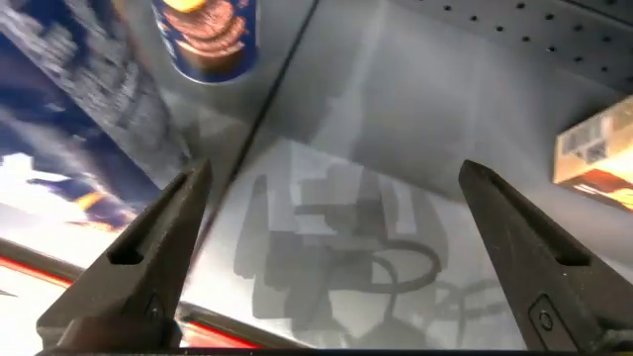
Can you tell how far the point at (533, 256) is from the camera?
3.1 inches
What depth would a depth sensor at the camera report for the point at (196, 128)?
9.5 inches
which one is more distant the point at (340, 276) or the point at (198, 208)
the point at (340, 276)
What's the range from the camera to the point at (400, 116)?
10.3 inches
Which one is less deep in the scene, the point at (562, 125) or the point at (409, 213)?
the point at (409, 213)
